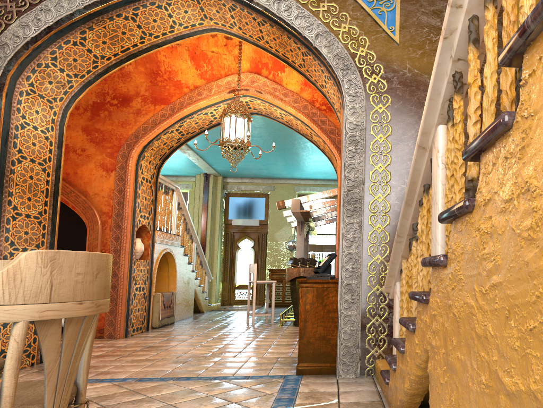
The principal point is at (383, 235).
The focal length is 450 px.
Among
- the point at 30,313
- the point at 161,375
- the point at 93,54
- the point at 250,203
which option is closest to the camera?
the point at 30,313

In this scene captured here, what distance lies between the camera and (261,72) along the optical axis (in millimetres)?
8110

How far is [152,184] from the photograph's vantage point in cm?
875

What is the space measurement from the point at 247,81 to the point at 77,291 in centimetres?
740

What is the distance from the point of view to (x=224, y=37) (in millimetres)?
7700

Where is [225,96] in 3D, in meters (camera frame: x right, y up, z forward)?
(-2.84, 2.52, 8.14)

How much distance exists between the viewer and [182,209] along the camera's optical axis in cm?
1079

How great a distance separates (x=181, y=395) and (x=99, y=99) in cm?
631

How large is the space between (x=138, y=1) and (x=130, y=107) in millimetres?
3333

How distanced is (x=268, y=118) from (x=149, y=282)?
3991 millimetres

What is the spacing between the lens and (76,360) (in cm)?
158

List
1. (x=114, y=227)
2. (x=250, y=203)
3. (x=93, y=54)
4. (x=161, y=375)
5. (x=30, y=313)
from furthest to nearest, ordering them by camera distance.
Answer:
(x=250, y=203)
(x=114, y=227)
(x=93, y=54)
(x=161, y=375)
(x=30, y=313)

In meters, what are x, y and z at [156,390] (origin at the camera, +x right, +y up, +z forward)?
(-2.10, -1.45, 4.28)

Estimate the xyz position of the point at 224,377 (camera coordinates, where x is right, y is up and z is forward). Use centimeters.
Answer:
(-163, -150, 479)

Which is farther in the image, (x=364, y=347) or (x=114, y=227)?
(x=114, y=227)

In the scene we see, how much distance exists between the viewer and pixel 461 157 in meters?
2.16

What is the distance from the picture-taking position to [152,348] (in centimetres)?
669

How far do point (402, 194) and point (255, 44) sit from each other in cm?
308

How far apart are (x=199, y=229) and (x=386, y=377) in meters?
12.8

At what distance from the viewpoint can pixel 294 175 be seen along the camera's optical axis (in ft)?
50.5

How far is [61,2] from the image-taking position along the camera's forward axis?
4.80m

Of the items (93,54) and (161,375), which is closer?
(161,375)

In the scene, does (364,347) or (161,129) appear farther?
(161,129)
